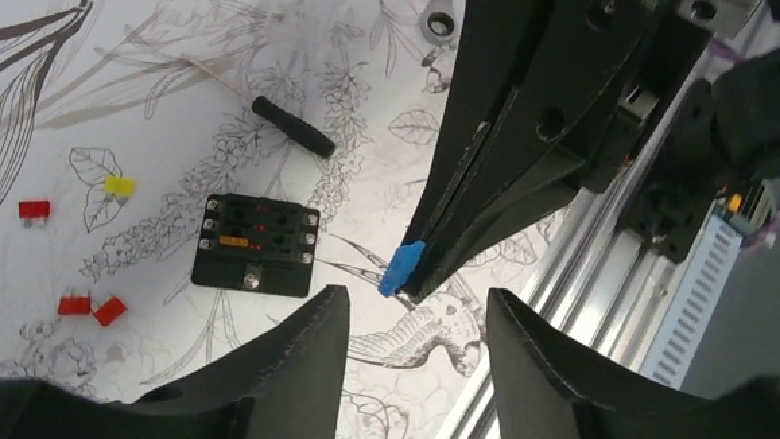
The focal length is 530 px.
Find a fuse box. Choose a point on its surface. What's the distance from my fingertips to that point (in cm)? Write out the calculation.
Where the fingertips would meet: at (400, 297), depth: about 15.0 cm
Fuse box: at (256, 243), depth: about 38.4 cm
Ahead = object depth - fingertip depth = 38.4 - 15.0 = 23.4 cm
Right of the fingertips: about -11.4 cm
Down from the fingertips: about -1.1 cm
Distance = sqrt(ahead^2 + right^2 + down^2) = sqrt(23.4^2 + (-11.4)^2 + (-1.1)^2) = 26.1 cm
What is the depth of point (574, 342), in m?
0.099
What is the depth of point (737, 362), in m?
0.473
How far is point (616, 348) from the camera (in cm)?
44.9
